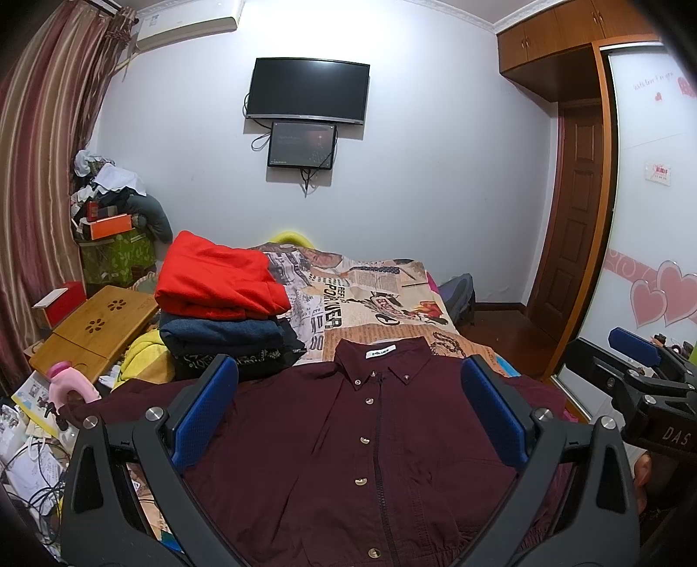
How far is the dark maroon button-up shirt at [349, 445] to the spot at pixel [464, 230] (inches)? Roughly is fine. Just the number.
75

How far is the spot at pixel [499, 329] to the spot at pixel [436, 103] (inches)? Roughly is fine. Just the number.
69

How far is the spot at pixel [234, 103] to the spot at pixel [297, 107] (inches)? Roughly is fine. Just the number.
17

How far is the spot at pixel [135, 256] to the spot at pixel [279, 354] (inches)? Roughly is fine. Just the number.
57

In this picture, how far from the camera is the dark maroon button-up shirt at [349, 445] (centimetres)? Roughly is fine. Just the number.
31

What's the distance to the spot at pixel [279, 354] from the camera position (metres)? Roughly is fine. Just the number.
0.52

